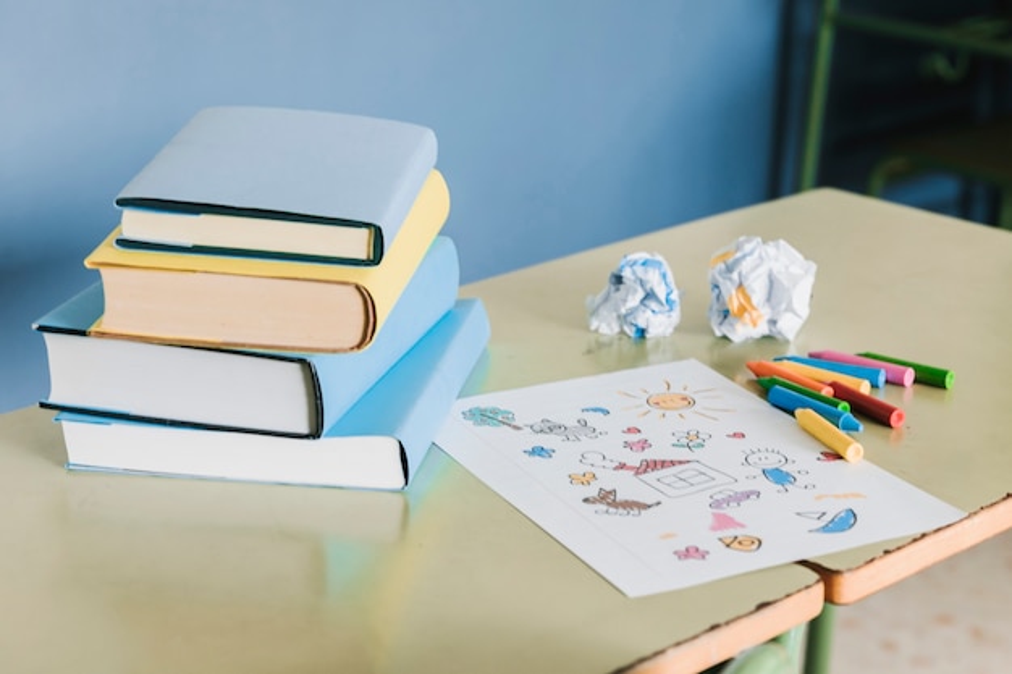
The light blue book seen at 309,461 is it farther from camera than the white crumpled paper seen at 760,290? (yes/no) No
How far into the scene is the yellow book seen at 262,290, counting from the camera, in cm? From where the picture was taken, the yellow book seen at 262,290 is about 126.0 centimetres away.
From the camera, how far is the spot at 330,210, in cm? The camera is separated from the spot at 330,210 by 126.0 centimetres.
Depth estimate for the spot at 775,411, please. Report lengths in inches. The distance between the lens and the spot at 775,411 is 54.0 inches.
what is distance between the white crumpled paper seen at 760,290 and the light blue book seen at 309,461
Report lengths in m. The distance from the white crumpled paper seen at 760,290 to the light blue book seen at 309,461 is 0.385 metres.
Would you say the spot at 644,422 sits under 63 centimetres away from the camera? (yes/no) No
